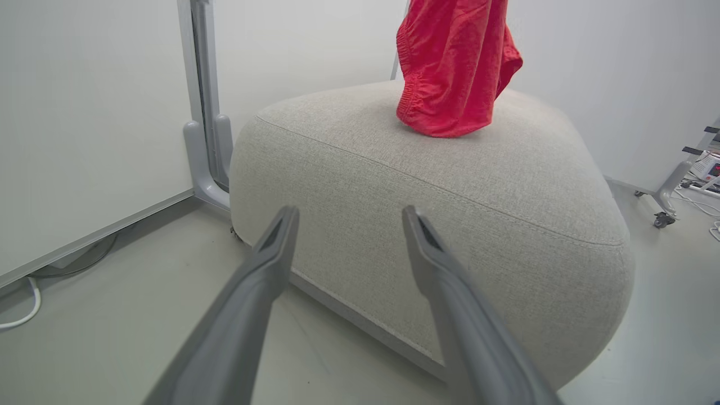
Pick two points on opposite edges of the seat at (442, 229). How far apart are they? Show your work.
Actual size ~ 53.9 cm
Opposite edges: (230, 207), (630, 249)
Apparent size = sqrt((630 - 230)**2 + (249 - 207)**2) = 402 px
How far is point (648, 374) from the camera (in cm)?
50.5
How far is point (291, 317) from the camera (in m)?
0.502
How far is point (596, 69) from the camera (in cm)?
100.4
